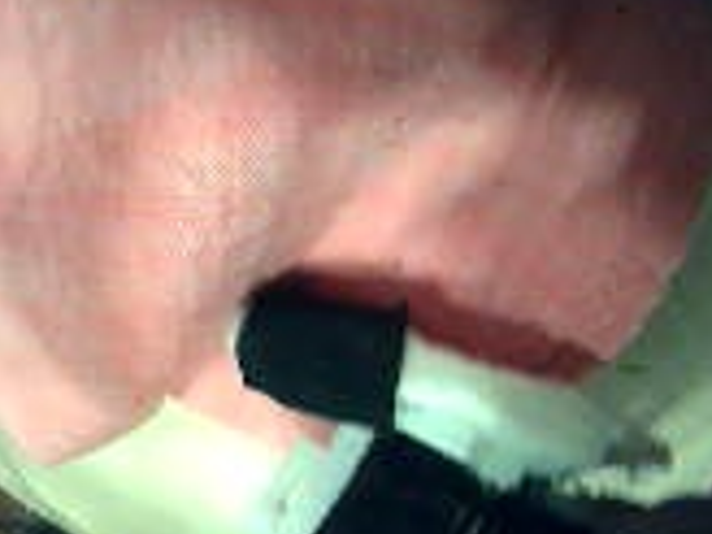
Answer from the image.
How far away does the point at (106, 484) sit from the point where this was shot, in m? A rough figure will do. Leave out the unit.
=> 0.10
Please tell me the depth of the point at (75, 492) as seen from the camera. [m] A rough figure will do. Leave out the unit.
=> 0.11
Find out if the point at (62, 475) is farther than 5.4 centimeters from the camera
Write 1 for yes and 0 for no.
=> 1
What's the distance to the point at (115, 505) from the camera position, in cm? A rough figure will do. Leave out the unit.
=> 11
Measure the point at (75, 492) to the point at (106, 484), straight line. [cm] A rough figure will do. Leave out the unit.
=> 5
